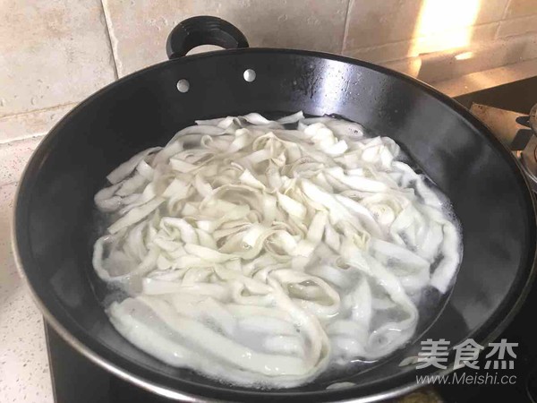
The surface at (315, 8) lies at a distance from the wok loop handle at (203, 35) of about 0.132 meters.
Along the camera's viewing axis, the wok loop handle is 0.619 meters out.
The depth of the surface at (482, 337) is 0.470 meters.
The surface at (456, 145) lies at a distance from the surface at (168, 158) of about 0.228 meters.
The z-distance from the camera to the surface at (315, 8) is 0.705 meters.
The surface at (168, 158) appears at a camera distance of 0.645 meters.
